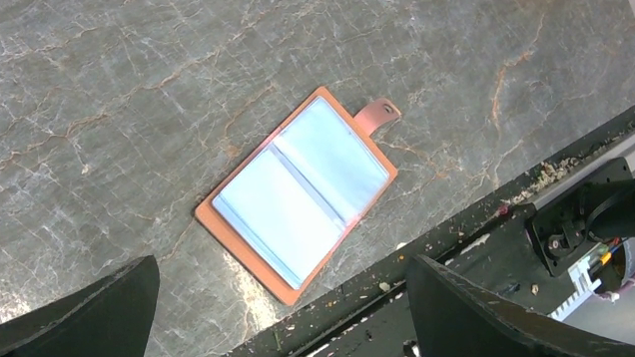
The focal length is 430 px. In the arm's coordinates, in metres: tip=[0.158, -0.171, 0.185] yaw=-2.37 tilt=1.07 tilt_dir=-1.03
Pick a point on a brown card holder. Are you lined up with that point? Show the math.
Brown card holder: pixel (378, 112)
Where the gripper would land if lowered vertically: (189, 272)
Error right in the picture ~ 0.159 m
Error up in the picture ~ 0.141 m
Picture right, in the arm's axes = (cos(yaw), sin(yaw)) = (cos(-2.37), sin(-2.37)) = (-0.717, -0.697)
Picture up, in the arm's axes = (-sin(yaw), cos(yaw)) = (0.697, -0.717)
Move = error right * picture right + error up * picture up = 0.159 * (-0.717, -0.697) + 0.141 * (0.697, -0.717) = (-0.016, -0.212) m
Goal = tip + move = (0.158, -0.171) + (-0.016, -0.212) = (0.142, -0.383) m
Distance to move = sqrt((-0.016)**2 + (-0.212)**2) = 0.213 m
Lined up (within 0.02 m)? 0.213 >= 0.02, so no
